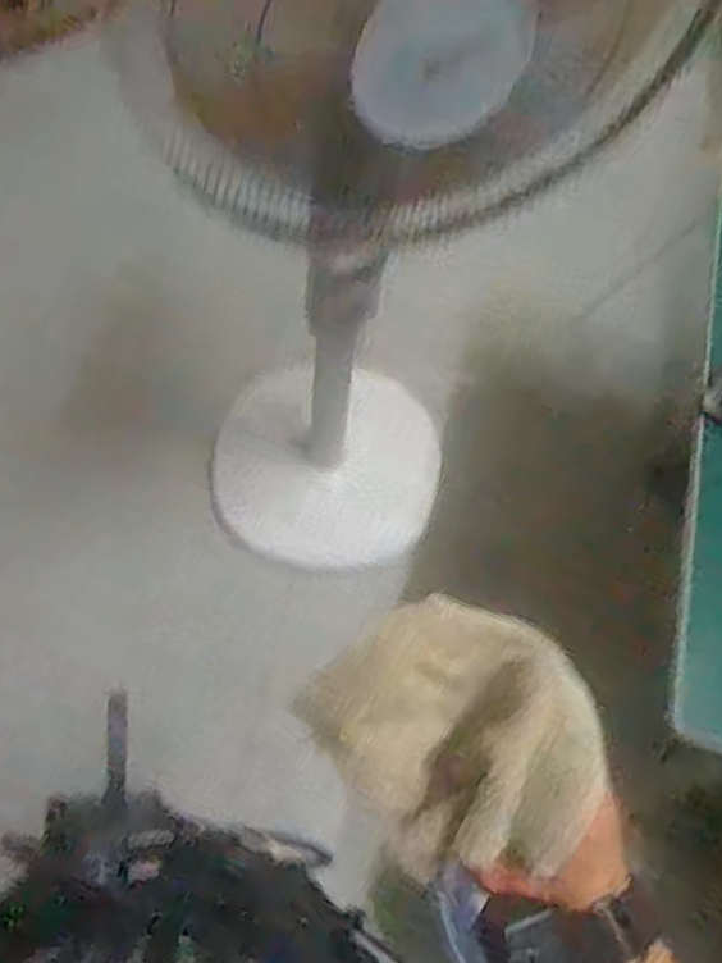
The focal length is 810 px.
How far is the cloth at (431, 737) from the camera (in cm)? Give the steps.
Edges: (381, 621), (557, 875)
Actual span ≈ 14.5 cm
Span in the image = √((557 - 381)² + (875 - 621)²) = 309 px
Distance from the camera = focal length · actual span / span in the image = 810 · 14.5 / 309 = 38.0 cm
